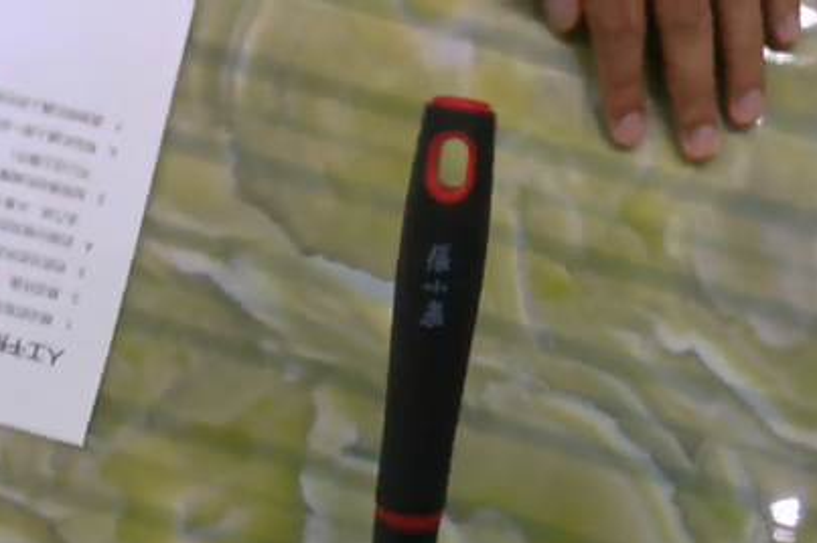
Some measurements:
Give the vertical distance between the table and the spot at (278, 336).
It's 0 mm up.
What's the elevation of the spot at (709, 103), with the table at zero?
It's 16 mm up.
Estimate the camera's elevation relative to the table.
The camera is at 400 mm.
